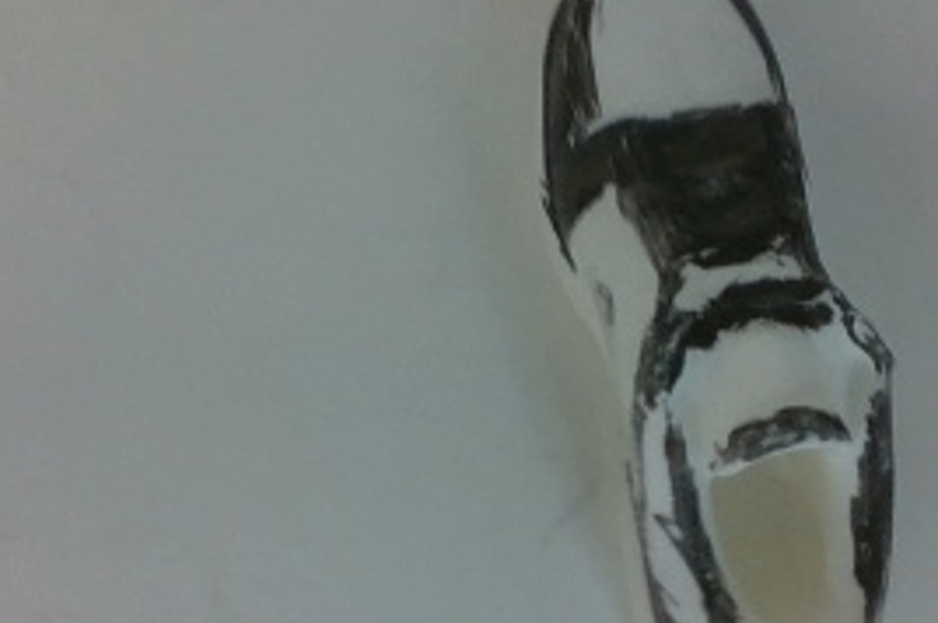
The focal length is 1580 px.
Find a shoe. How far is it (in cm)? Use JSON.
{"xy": [719, 337], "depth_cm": 27.8}
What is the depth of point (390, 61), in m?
0.353
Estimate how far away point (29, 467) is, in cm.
33.0
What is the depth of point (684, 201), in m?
0.298
